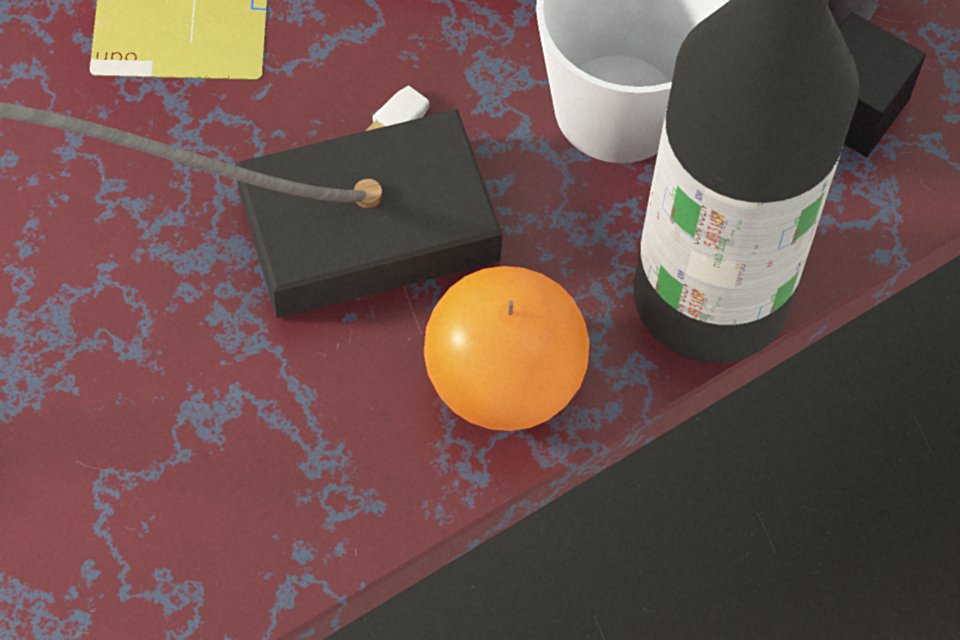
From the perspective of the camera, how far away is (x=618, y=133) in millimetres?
1104

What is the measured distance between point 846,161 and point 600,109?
0.14 m

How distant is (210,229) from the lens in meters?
1.11

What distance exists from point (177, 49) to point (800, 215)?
354 mm

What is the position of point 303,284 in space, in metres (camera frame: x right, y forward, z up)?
(-0.082, 1.069, 0.017)

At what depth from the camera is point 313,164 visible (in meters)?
1.10

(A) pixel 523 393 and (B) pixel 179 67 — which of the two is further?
(B) pixel 179 67

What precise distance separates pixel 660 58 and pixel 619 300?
13.4 cm

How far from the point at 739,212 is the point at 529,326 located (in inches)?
4.45

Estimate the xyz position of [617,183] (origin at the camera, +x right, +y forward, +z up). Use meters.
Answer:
(0.068, 1.133, 0.067)

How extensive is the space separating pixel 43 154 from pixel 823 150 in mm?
406

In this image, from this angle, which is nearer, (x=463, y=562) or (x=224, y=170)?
(x=224, y=170)

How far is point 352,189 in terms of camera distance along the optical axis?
109.2 centimetres

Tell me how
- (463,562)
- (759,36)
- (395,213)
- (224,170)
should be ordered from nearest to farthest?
1. (759,36)
2. (224,170)
3. (395,213)
4. (463,562)

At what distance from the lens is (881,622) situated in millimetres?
2020

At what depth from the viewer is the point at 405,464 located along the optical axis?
1.06m

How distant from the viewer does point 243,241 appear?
111.1 cm

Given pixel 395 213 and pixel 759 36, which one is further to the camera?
pixel 395 213

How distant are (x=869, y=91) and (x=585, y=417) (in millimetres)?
212

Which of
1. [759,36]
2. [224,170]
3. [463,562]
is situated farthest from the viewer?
[463,562]

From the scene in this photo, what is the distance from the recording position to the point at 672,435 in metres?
2.10

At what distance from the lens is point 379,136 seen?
1106 millimetres

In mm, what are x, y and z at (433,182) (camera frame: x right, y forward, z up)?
(-22, 1095, 65)
